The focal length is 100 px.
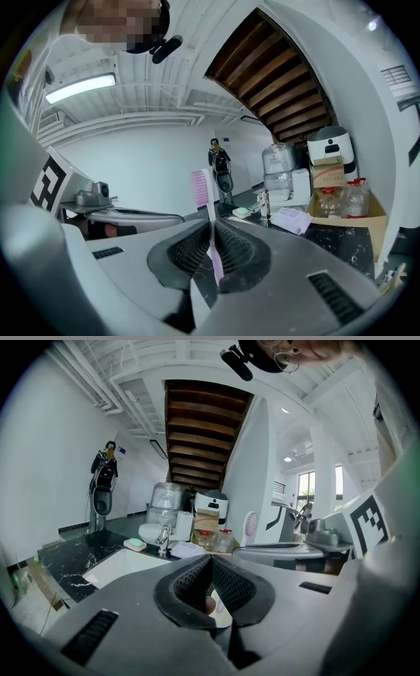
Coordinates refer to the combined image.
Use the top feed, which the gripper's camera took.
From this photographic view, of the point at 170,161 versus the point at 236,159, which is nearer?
the point at 170,161

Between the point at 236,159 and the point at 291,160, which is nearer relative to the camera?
the point at 291,160

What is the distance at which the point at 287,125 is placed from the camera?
169.1cm

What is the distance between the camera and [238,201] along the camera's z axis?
2.578 m

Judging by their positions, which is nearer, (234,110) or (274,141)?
(274,141)

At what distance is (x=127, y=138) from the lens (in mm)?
1821

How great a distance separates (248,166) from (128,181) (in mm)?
3460

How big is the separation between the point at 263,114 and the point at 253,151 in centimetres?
189.4

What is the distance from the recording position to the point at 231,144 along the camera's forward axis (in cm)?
311.2

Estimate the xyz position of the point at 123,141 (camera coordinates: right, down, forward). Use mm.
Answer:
(-1995, -613, 1778)

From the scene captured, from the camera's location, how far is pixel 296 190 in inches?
32.12

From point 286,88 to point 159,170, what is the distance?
9.634 feet

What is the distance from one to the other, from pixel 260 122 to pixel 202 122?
208.5 centimetres

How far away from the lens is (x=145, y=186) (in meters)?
1.887

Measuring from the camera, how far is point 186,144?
243.2 cm

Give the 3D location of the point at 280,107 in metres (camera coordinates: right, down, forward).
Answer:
(1.324, -1.145, 1.471)

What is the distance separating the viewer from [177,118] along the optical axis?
2064mm
